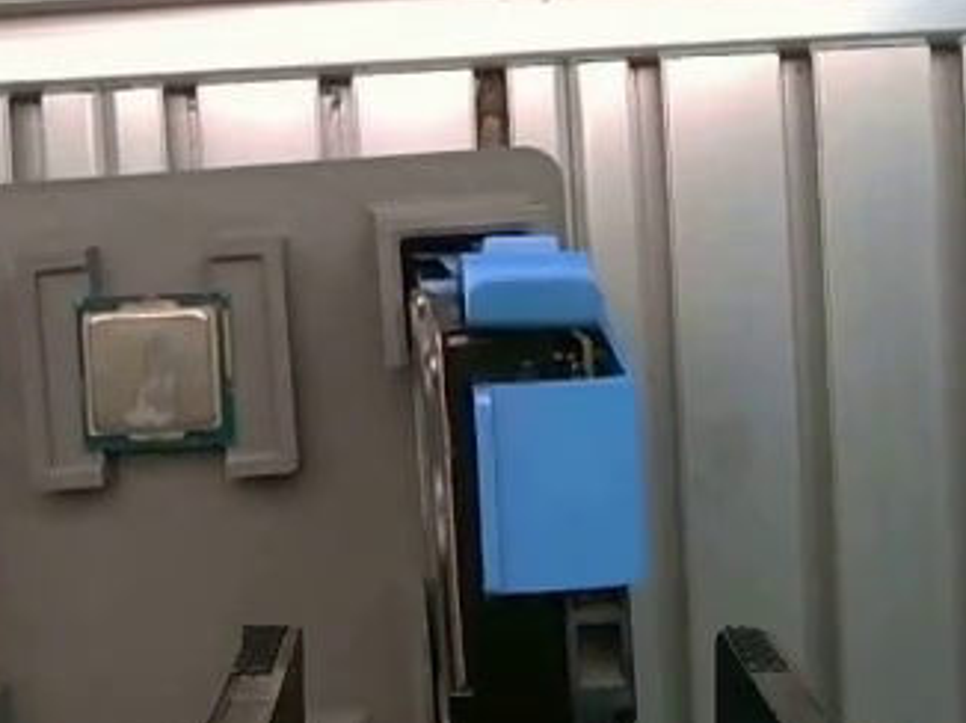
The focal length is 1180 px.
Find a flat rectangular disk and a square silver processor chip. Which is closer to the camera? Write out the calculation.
Flat rectangular disk: pixel (549, 469), depth ≈ 14.3 cm
Square silver processor chip: pixel (155, 371), depth ≈ 28.1 cm
Compare the depths: 14.3 < 28.1
Closer to the camera: flat rectangular disk
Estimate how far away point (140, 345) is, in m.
0.281
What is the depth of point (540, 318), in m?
0.141
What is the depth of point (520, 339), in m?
0.145
